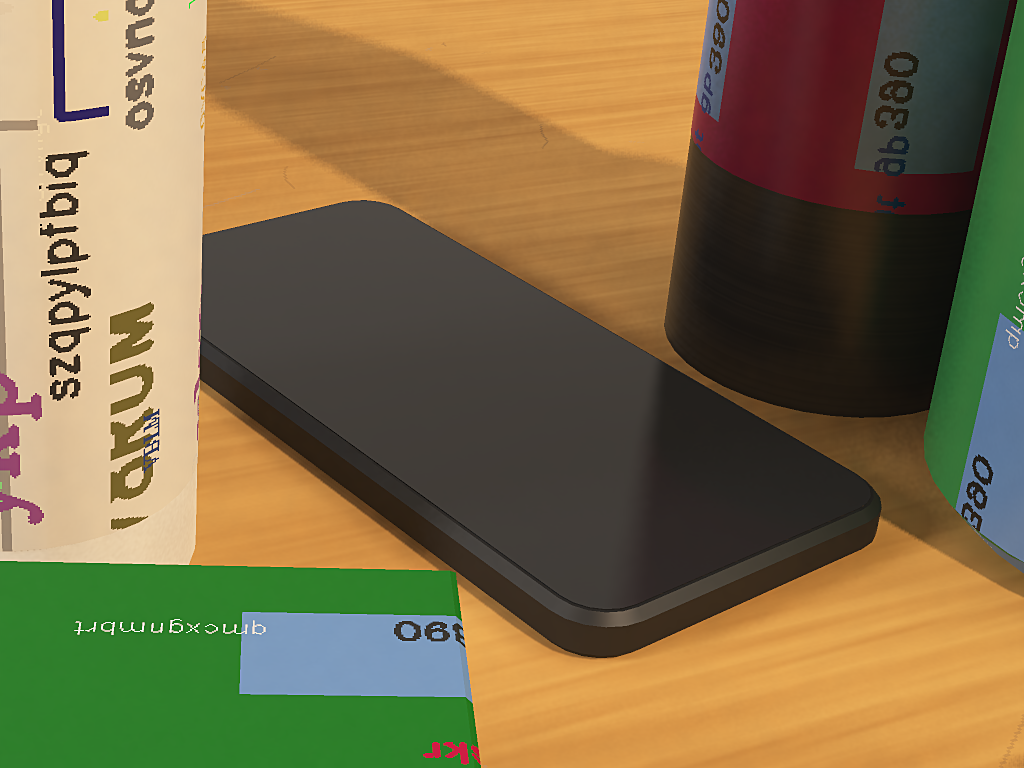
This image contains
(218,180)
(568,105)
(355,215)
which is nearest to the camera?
(355,215)

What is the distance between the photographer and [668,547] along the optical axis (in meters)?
0.302

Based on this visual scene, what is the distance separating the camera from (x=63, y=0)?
9.44 inches

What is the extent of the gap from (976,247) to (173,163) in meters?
0.129

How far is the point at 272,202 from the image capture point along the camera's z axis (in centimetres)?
42.3

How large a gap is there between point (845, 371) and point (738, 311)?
22 millimetres

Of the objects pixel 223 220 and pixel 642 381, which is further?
pixel 223 220

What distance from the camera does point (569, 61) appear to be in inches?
20.52

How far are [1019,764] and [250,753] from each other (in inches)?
4.90

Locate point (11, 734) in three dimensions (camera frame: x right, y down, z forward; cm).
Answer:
(-4.9, 3.5, 19.8)

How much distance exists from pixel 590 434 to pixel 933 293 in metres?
0.070

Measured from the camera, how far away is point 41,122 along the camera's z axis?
246 millimetres

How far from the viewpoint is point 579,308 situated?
39.1 cm

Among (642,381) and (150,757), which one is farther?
(642,381)

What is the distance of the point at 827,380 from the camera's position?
358 millimetres

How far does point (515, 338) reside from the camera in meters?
0.359

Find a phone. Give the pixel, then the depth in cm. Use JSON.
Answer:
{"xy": [514, 429], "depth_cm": 33.0}

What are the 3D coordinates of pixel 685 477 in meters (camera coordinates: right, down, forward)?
(0.028, 0.015, 0.321)
